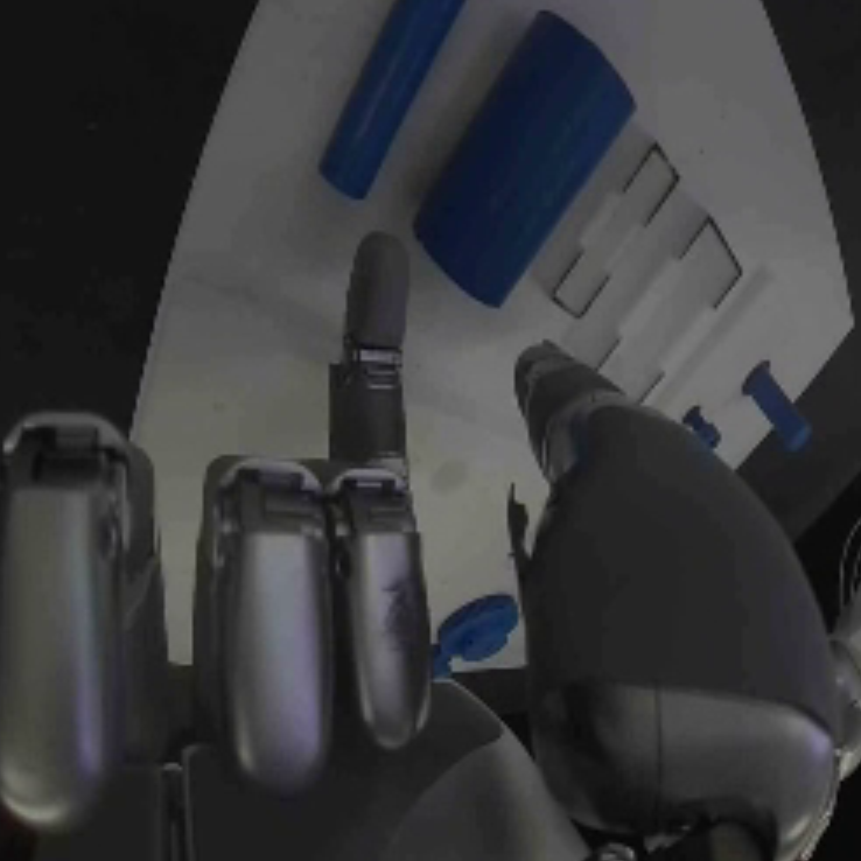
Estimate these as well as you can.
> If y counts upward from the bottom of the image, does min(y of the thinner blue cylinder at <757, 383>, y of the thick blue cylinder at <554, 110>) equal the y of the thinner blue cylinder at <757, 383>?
yes
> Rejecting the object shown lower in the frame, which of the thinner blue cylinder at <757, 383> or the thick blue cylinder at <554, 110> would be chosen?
the thick blue cylinder
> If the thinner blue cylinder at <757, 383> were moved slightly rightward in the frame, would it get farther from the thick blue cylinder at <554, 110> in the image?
yes
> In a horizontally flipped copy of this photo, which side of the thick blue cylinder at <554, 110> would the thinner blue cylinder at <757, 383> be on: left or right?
left
